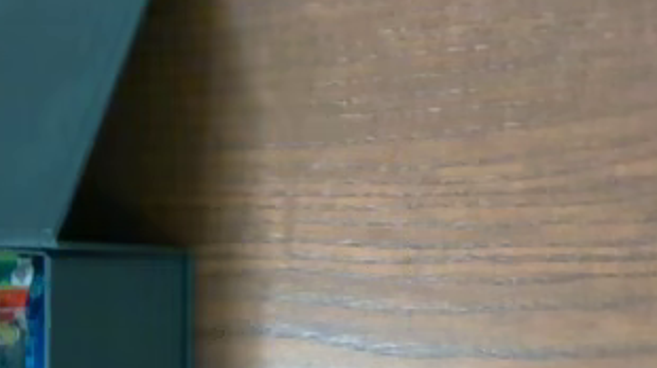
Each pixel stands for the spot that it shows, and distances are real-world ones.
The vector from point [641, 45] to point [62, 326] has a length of 0.219 meters.
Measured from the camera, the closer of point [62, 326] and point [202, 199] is point [62, 326].
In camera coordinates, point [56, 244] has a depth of 0.220 meters.
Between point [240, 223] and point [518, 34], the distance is 0.133 meters.
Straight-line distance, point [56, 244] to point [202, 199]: 0.083 meters.
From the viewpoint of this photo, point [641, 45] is 0.242 meters away.
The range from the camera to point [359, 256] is 0.270 meters.
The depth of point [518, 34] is 0.258 meters.
